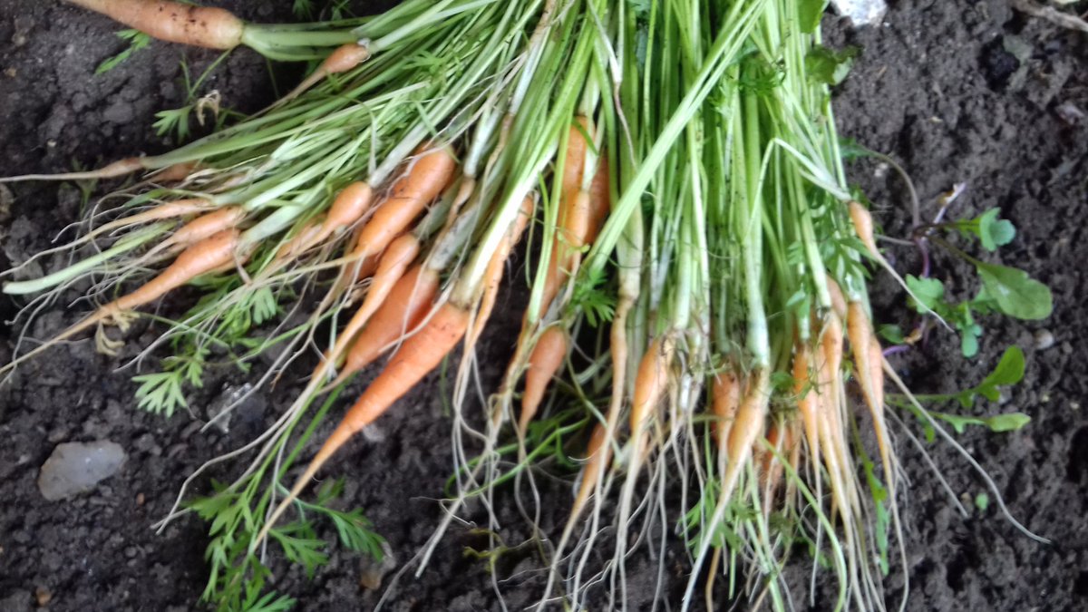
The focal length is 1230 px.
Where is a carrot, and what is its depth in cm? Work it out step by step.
Location: (385, 391)
Endpoints: (250, 546), (463, 308)
Size in pixels = √((463 - 250)² + (546 - 308)²) = 319 px
Actual size ≈ 12.6 cm
Distance = focal length × actual size / size in pixels = 1230 × 12.6 / 319 = 48.6 cm
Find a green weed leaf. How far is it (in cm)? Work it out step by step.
Location: (1015, 292)
Endpoints: (975, 267), (1049, 313)
Size in pixels = √((1049 - 975)² + (313 - 267)²) = 87 px
Actual size ≈ 3.6 cm
Distance = focal length × actual size / size in pixels = 1230 × 3.6 / 87 = 50.9 cm
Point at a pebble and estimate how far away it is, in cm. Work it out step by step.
Location: (78, 467)
Endpoints: (38, 486), (123, 449)
Size in pixels = √((123 - 38)² + (486 - 449)²) = 93 px
Actual size ≈ 3.6 cm
Distance = focal length × actual size / size in pixels = 1230 × 3.6 / 93 = 47.6 cm
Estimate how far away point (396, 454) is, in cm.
50.2
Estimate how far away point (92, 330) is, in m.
0.491
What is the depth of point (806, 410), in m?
0.474
